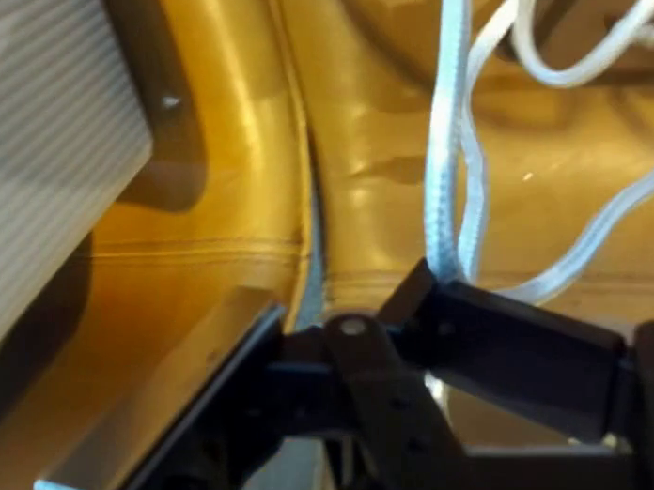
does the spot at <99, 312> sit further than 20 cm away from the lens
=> Yes.
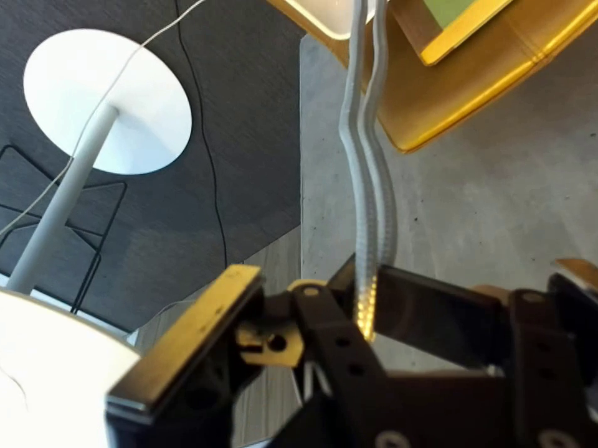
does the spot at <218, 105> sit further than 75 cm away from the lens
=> Yes.
